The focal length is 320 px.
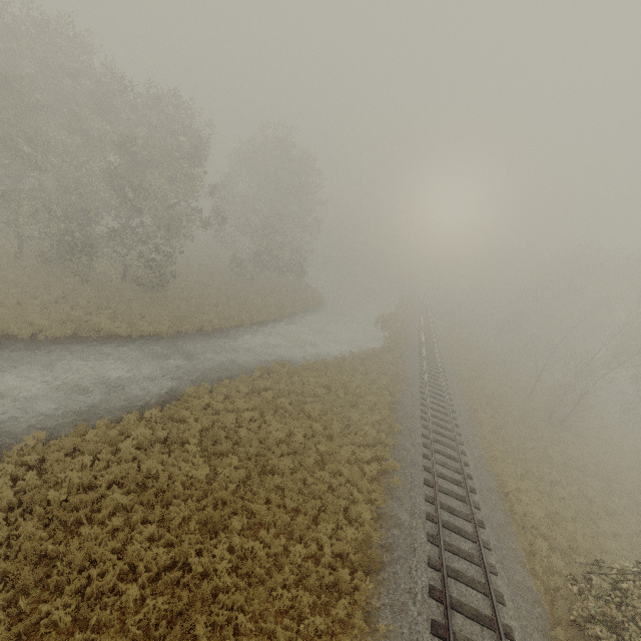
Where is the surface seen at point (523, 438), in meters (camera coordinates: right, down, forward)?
(14.25, 8.27, 22.52)

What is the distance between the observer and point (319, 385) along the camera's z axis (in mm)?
20594

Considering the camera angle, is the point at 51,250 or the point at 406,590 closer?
the point at 406,590

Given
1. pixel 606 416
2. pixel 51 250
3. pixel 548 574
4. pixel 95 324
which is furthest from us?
pixel 606 416

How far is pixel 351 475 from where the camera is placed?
541 inches

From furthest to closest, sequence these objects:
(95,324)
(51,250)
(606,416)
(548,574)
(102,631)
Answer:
(606,416)
(51,250)
(95,324)
(548,574)
(102,631)

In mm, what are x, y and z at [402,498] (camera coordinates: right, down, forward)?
(3383, 7367, 13281)

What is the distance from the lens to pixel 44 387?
544 inches

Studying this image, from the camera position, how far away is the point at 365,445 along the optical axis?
53.6ft

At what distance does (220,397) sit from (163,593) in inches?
335

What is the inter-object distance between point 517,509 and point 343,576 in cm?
1038

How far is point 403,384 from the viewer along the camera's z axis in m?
24.7

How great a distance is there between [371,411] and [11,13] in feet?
105

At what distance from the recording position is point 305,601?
8.54m

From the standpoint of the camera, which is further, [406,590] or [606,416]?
[606,416]

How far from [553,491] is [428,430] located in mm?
6990

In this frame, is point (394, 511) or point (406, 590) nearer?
point (406, 590)

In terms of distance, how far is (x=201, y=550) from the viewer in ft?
30.8

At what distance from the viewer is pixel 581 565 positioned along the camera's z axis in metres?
13.6
